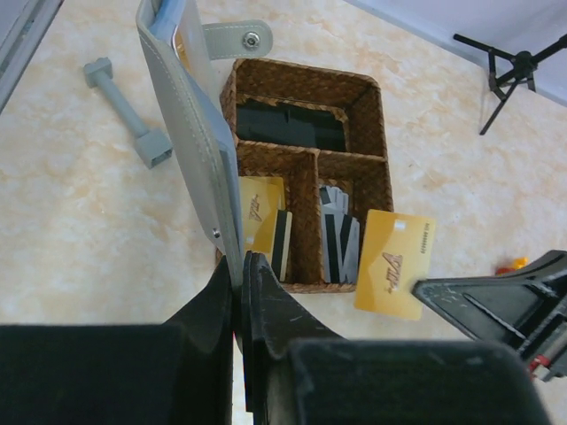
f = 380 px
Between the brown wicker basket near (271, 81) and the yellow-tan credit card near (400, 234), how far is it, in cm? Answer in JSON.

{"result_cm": 26.5}

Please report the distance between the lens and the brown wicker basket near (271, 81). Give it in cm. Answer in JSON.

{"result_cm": 48.3}

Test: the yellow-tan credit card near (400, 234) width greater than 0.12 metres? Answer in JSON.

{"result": false}

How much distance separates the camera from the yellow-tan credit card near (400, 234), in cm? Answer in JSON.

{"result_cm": 31.6}

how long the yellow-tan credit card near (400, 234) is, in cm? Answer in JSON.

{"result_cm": 8.4}

